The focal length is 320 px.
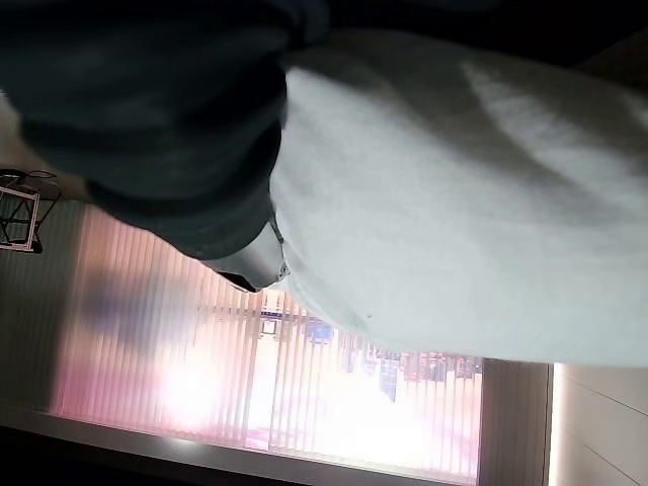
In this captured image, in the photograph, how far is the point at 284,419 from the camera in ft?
5.569

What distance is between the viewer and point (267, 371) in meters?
1.755

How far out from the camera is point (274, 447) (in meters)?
1.679

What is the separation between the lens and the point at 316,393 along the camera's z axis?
169.4 cm

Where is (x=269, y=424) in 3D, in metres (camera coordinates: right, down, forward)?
(-0.206, 0.887, 1.703)

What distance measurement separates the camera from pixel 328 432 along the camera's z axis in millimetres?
1652

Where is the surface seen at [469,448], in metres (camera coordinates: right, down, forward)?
(0.779, 0.921, 1.550)

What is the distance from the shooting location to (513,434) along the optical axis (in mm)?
1509

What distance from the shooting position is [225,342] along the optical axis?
182.6cm

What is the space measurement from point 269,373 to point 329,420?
1.301 ft

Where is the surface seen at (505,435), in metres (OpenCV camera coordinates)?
(0.931, 0.840, 1.508)

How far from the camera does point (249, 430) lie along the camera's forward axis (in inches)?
67.55

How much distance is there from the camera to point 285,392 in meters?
1.721
